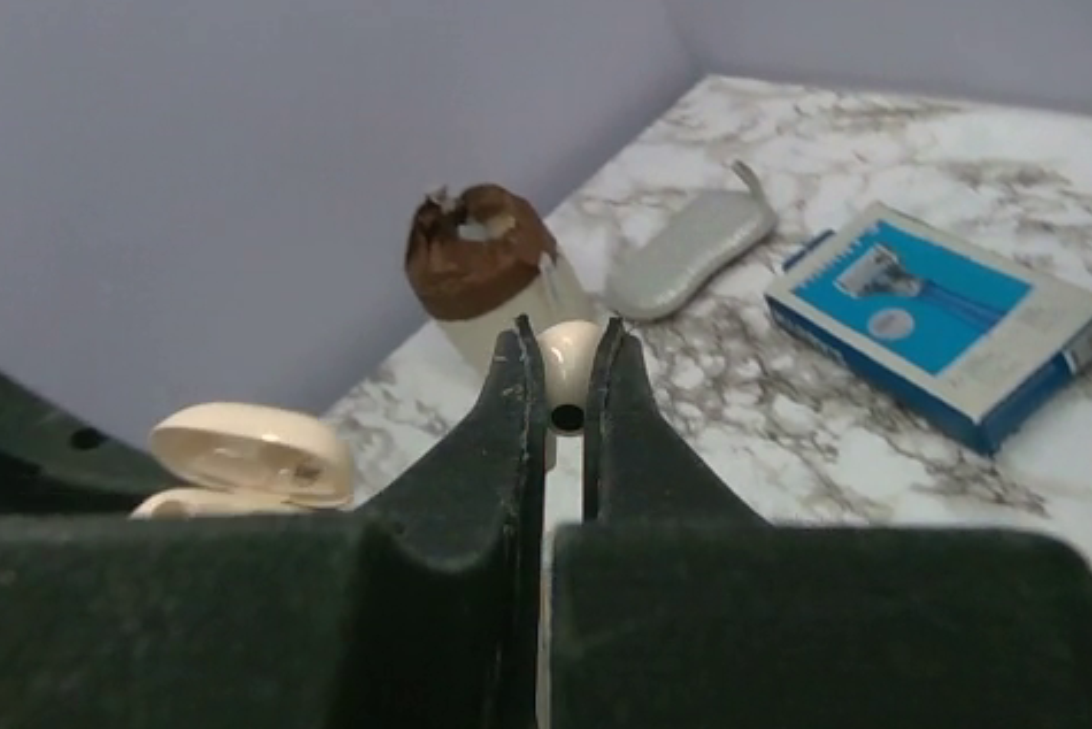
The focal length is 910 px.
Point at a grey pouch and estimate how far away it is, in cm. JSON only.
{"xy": [720, 224], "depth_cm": 74.3}
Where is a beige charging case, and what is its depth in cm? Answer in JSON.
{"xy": [251, 456], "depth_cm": 20.8}
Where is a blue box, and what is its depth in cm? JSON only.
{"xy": [966, 334], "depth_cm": 54.0}
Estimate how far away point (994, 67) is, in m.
0.739
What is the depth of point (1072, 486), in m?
0.473
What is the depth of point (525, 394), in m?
0.116
